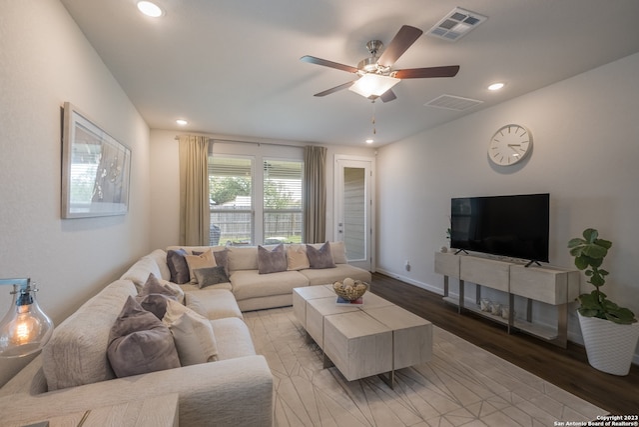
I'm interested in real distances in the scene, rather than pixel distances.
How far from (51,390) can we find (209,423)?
2.16 ft

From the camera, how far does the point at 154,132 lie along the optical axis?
14.5 feet

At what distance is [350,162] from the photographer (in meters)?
5.63

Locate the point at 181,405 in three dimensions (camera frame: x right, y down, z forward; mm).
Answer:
(-585, 810, 1132)

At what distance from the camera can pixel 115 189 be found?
2568 mm

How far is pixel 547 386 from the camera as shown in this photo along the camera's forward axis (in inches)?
79.7

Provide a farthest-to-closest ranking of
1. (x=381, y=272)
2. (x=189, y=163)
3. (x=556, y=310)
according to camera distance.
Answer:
(x=381, y=272) → (x=189, y=163) → (x=556, y=310)

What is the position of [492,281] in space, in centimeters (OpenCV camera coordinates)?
(199, 78, 307)

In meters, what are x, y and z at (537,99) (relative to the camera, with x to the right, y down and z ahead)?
(2.45, -1.28, 3.01)

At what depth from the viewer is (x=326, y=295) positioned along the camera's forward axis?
281cm

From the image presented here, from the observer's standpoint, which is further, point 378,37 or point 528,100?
point 528,100

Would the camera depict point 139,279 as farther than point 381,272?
No

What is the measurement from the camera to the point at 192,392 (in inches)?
45.4

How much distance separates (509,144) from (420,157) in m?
1.50

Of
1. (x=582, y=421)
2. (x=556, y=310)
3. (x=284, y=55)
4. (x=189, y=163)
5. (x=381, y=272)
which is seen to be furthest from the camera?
(x=381, y=272)

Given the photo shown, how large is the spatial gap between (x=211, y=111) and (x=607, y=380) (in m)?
4.84

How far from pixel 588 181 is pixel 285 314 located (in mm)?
3573

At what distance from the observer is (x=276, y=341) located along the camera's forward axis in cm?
271

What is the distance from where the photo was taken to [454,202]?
3.77 m

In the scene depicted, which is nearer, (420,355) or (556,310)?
(420,355)

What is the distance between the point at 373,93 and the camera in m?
2.27

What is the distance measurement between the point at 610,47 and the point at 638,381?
8.83 ft

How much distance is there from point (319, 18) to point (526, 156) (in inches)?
111
